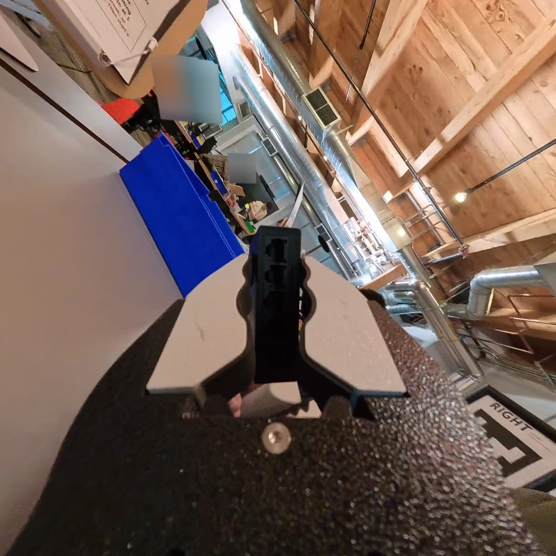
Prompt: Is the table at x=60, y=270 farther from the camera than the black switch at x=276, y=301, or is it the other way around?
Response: table

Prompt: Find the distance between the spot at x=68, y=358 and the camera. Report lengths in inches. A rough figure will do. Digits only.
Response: 6

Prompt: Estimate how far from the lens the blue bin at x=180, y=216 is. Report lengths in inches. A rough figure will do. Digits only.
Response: 15

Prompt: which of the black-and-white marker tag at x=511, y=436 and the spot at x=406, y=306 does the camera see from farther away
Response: spot at x=406, y=306

